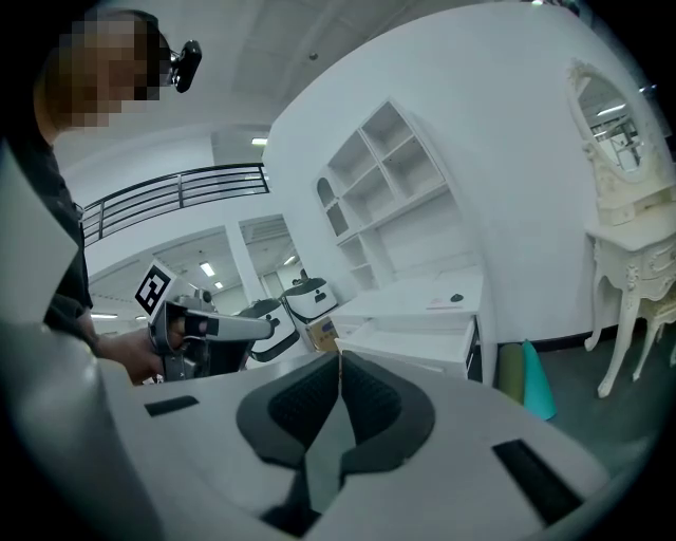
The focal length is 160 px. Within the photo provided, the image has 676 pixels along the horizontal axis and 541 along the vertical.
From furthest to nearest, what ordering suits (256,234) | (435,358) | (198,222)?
(256,234)
(198,222)
(435,358)

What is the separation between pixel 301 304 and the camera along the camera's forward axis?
1735mm

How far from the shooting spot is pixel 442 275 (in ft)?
3.178

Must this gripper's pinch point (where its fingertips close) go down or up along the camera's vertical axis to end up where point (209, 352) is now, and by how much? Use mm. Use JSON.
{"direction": "down", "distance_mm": 53}

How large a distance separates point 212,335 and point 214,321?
0.053ft

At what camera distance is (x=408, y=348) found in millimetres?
634

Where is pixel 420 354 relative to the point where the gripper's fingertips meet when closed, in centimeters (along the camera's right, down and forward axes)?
(26.0, 20.5, 32.6)

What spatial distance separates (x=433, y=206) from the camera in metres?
0.947

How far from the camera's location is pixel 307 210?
6.676ft

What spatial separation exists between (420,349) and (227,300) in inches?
225.92

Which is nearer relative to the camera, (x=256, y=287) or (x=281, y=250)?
(x=256, y=287)

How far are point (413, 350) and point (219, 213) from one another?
2.913 meters

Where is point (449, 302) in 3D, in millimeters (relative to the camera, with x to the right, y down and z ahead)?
(465, 131, 592)

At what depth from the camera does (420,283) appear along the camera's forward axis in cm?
100.2

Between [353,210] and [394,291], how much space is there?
70.5cm

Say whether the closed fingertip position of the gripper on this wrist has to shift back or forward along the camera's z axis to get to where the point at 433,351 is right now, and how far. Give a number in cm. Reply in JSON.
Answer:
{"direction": "forward", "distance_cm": 43.2}

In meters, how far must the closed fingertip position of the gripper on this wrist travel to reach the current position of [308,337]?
1.542

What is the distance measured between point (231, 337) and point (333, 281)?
1.952 m

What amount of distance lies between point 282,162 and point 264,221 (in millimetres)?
1057

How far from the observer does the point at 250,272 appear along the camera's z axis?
2.184m

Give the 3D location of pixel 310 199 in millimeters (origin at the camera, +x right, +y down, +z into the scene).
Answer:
(-380, -934, 1929)

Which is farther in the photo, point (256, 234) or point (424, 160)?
point (256, 234)

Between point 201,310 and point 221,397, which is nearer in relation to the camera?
point 221,397

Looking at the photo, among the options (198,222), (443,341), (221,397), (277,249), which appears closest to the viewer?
(221,397)

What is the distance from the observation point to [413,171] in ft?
3.123

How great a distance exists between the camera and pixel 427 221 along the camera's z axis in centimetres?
101.4

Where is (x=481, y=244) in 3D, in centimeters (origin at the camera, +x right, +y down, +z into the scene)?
(82.6, -15.9, 74.5)
